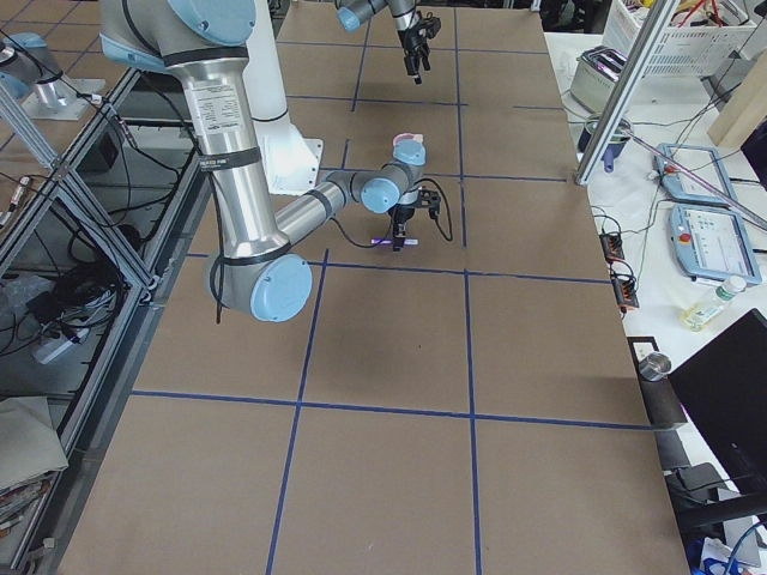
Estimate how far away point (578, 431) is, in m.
0.985
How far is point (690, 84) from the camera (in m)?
1.959
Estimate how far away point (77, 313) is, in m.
1.979
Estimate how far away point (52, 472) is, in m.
1.589
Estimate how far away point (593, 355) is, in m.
1.092
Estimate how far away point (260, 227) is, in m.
0.700
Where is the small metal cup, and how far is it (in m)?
(654, 367), 1.087 m
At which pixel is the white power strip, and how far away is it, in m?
(42, 353), 1.868 m
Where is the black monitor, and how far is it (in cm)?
(722, 389), 85.8 cm
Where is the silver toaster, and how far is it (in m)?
(598, 70), 1.753 m
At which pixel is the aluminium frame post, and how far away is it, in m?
(656, 28), 1.028 m
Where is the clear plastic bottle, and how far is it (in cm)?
(698, 315), 120.8 cm
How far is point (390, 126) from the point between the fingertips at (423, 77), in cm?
20.3
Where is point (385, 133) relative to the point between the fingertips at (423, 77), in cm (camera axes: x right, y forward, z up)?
-13.2, 6.6, -17.2
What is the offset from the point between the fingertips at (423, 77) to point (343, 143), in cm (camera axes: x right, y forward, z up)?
-28.0, 3.5, -21.6
